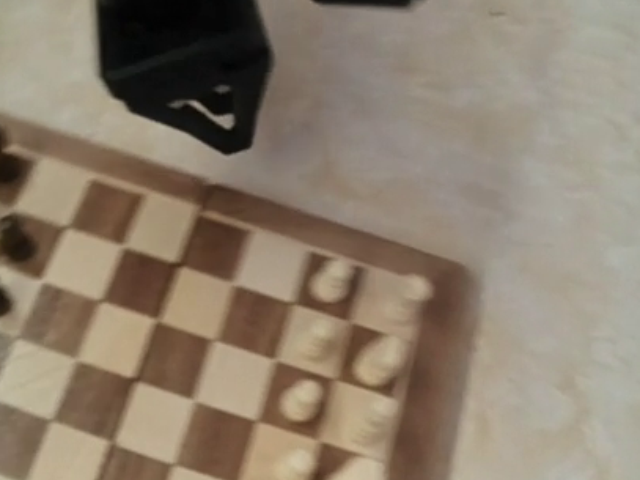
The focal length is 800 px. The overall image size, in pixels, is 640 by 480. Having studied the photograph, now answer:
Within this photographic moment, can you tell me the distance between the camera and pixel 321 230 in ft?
1.349

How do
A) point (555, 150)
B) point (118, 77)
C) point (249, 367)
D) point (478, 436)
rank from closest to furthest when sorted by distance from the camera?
point (118, 77) < point (249, 367) < point (478, 436) < point (555, 150)

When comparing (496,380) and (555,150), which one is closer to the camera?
(496,380)

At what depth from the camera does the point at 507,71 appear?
52.0cm

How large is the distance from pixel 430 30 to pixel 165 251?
0.247m

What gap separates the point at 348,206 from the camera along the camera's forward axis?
44.9cm

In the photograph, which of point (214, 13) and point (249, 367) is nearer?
point (214, 13)

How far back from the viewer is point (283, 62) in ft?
1.596

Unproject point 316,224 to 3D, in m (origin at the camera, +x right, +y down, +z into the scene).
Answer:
(-0.002, -0.008, 0.412)

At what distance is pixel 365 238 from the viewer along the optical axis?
415mm

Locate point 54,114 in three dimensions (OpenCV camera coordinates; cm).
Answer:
(-15.1, -7.1, 43.8)

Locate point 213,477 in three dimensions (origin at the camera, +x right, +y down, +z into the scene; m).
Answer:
(-0.047, 0.105, 0.345)

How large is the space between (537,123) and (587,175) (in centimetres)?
4.6

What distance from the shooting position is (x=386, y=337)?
39.2cm

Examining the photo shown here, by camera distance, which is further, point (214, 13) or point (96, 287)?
point (96, 287)

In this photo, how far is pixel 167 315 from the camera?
374 millimetres

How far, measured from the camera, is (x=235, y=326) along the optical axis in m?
0.378

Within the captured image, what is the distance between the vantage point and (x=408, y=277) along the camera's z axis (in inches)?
16.14

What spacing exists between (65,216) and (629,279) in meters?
0.324

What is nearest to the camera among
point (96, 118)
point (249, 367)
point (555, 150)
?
point (249, 367)

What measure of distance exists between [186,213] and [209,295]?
0.046m

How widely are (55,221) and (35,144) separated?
0.155 feet

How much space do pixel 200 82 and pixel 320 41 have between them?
19.6 centimetres
